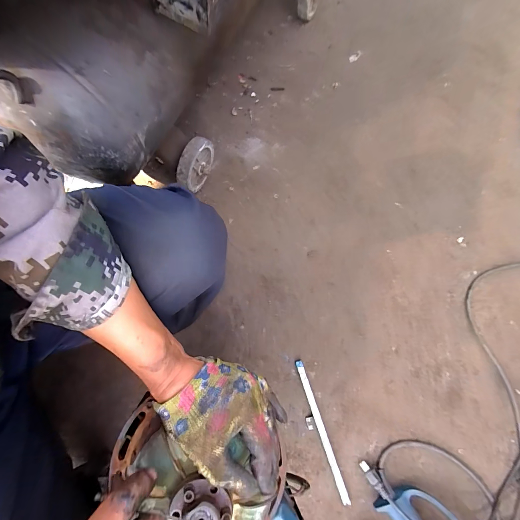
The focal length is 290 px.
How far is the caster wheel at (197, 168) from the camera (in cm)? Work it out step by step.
Edge pixels: (207, 139), (184, 188)
True size ≈ 12.0 cm
Size in pixels = sqrt((207 - 184)^2 + (188 - 139)^2) = 54 px
Depth = focal length * true size / size in pixels = 290 * 12.0 / 54 = 64.4 cm
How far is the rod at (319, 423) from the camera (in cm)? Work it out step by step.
Edge pixels: (297, 360), (347, 506)
True size ≈ 29.5 cm
Size in pixels = sqrt((347 - 297)^2 + (506 - 360)^2) = 154 px
Depth = focal length * true size / size in pixels = 290 * 29.5 / 154 = 55.6 cm
